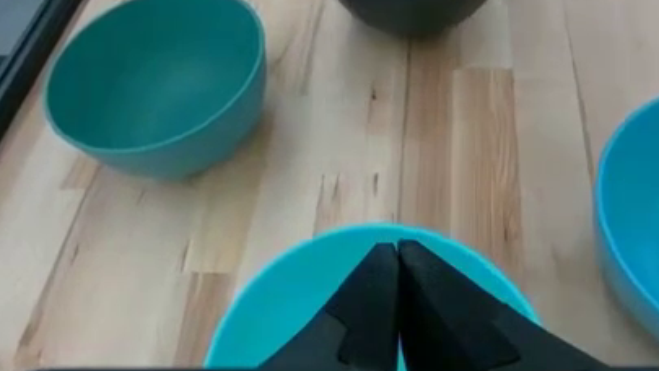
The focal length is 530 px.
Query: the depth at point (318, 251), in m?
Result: 0.258 metres
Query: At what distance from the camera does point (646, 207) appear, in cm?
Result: 29.0 centimetres
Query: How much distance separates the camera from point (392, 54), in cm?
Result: 41.9 centimetres
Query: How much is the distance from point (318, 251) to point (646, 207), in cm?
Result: 18.8 centimetres
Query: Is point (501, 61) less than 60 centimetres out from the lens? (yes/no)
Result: yes
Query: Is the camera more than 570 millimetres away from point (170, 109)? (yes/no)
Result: no
